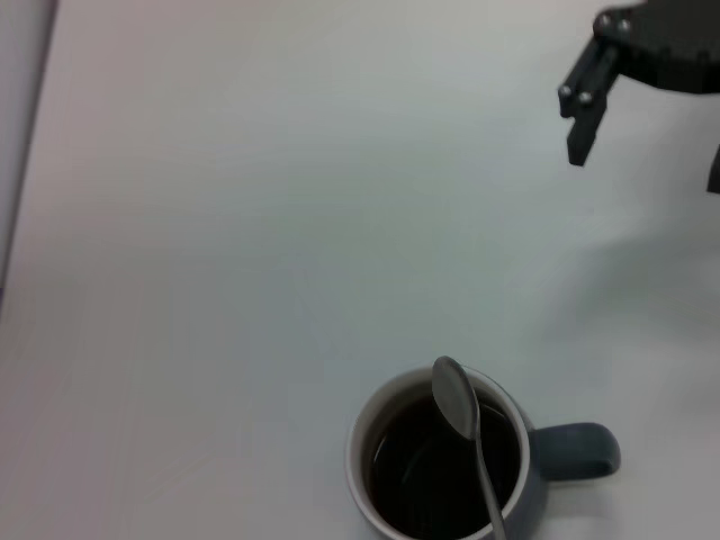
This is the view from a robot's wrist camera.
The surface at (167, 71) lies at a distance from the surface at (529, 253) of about 35.2 cm.
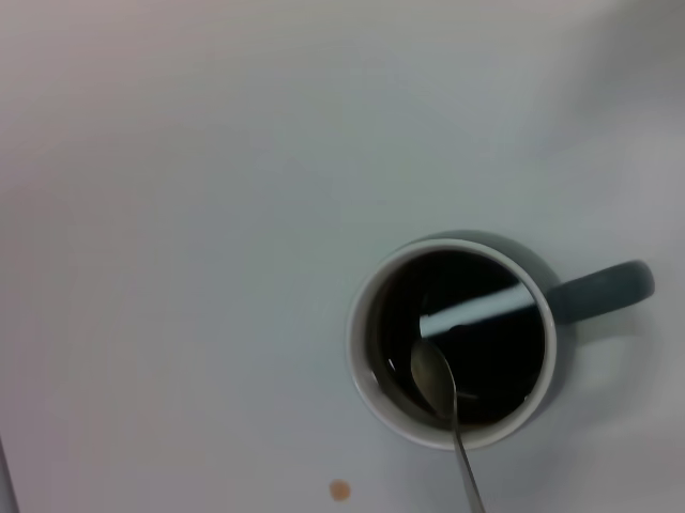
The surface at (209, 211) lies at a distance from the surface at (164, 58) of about 9.7 cm.
